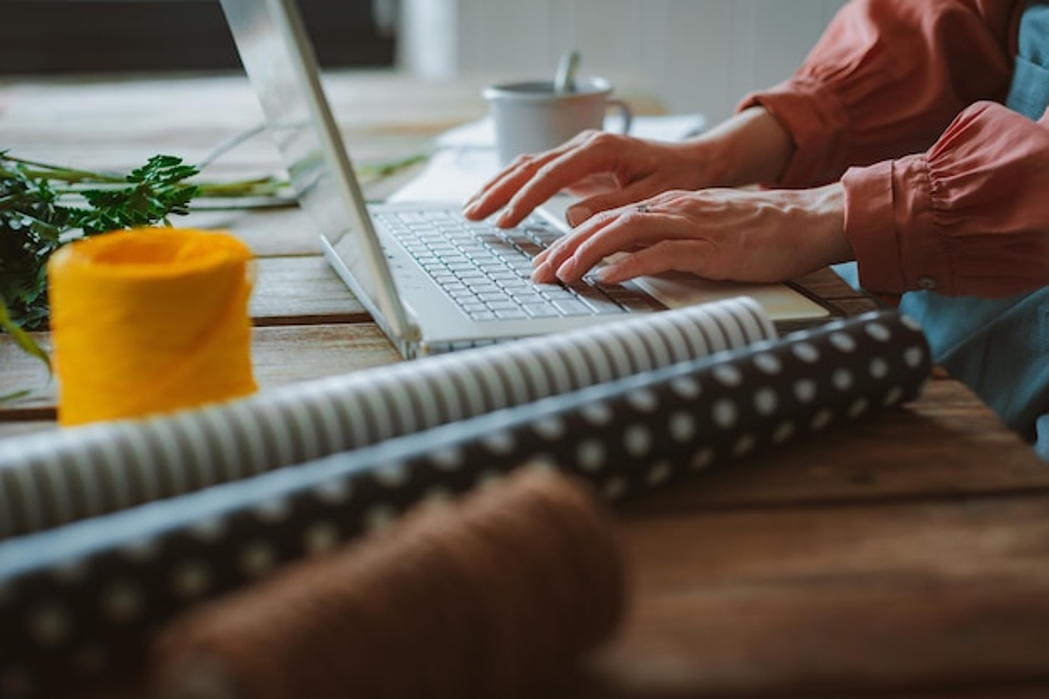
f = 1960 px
- In the real world, how long is the white ceramic mug at pixel (548, 114) in mm? Answer in JSON.
- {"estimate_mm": 101}
- Judging by the image, how wide do you think the yellow fabric roll at pixel (149, 322) is in mm? Answer in JSON.
- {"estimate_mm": 97}
- Find which of the yellow fabric roll at pixel (149, 322) and the laptop keyboard at pixel (501, 267) lies farther from the camera. Answer in JSON.
- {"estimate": "laptop keyboard"}
- Straight-line distance, the white ceramic mug at pixel (548, 114) to the laptop keyboard at pixel (501, 267) in mm? Answer in JSON.
- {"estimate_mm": 337}
